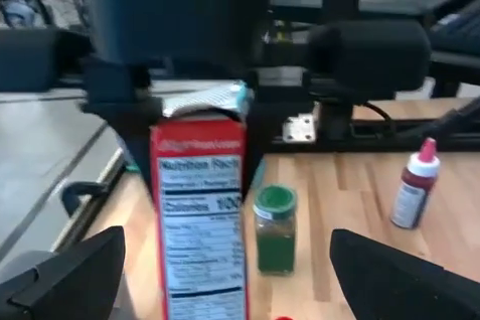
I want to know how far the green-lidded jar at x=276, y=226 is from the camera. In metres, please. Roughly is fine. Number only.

0.33

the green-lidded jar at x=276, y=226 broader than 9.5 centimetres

no

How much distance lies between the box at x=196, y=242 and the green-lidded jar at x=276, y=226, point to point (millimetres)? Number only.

201

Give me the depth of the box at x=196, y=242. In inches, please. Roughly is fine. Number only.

6

